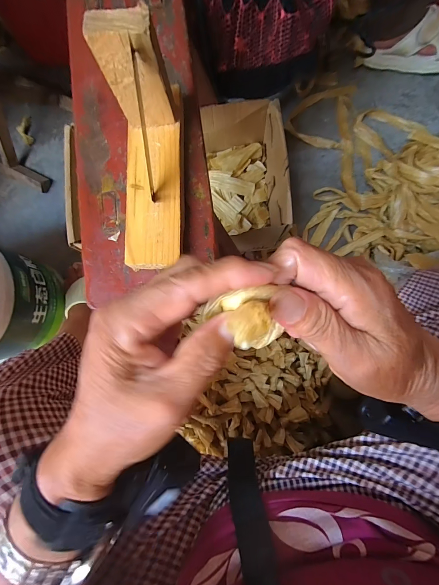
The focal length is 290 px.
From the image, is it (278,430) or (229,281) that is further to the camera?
(278,430)

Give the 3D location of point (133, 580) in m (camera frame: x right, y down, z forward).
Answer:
(-0.075, 0.249, 0.248)

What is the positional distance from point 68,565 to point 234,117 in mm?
538

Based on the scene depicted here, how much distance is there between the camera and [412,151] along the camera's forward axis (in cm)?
63.4

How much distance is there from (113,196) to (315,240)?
50.8 centimetres

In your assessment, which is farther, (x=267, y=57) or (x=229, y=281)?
(x=267, y=57)

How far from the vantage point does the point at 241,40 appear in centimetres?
35.4

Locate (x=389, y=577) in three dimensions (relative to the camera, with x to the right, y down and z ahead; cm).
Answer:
(12.0, 20.1, 20.5)

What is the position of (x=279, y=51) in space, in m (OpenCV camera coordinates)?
(0.077, -0.310, 0.365)

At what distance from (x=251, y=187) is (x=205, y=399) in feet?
1.221

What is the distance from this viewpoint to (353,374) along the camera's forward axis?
142 mm

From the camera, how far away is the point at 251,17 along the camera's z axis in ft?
1.107

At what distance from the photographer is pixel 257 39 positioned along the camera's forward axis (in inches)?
14.02

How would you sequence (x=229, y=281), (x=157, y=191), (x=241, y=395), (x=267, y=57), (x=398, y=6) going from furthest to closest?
(x=398, y=6) → (x=241, y=395) → (x=267, y=57) → (x=157, y=191) → (x=229, y=281)

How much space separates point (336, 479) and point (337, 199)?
562 mm

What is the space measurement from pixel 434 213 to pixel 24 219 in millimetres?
935

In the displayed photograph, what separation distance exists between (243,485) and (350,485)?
104 millimetres

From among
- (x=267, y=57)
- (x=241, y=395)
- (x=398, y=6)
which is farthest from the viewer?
(x=398, y=6)

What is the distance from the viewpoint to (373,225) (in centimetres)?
63.5

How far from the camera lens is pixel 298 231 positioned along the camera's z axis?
2.112 feet

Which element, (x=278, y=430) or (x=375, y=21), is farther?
(x=375, y=21)

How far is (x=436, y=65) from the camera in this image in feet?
2.185

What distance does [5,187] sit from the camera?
0.710 m
